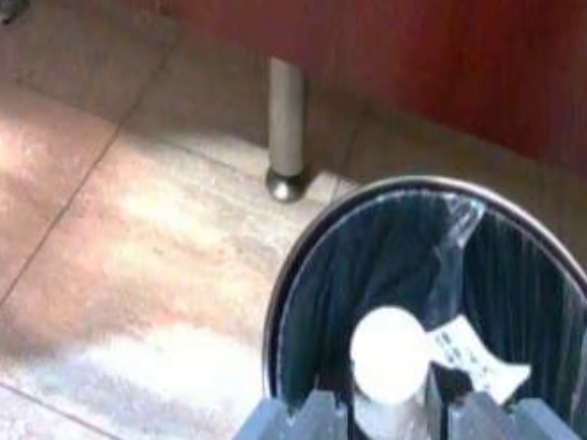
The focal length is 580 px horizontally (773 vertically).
Which object has the greater depth, the spot at 571,61 or the spot at 38,151?
[A] the spot at 38,151
[B] the spot at 571,61
-> [A] the spot at 38,151
What's the camera depth reading for the spot at 139,224?
[A] 82.9 cm
[B] 162.8 cm
-> [A] 82.9 cm
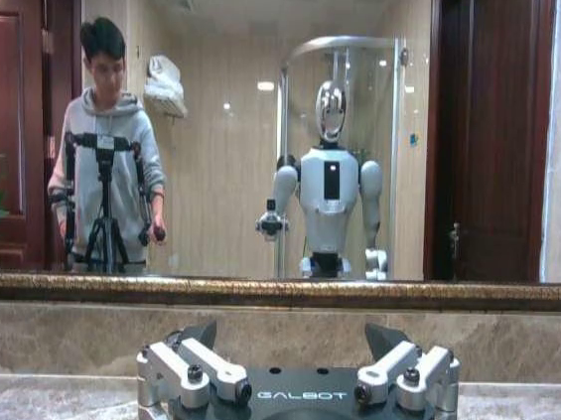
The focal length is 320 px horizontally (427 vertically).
Which object has the greater depth, the spot at 551,178 or the spot at 212,207?
[A] the spot at 551,178
[B] the spot at 212,207
-> [B] the spot at 212,207
What's the camera depth reading for the spot at 441,219?
[A] 172.2 cm
[B] 569.9 cm
[C] 256.6 cm
[D] 382.4 cm
-> [A] 172.2 cm
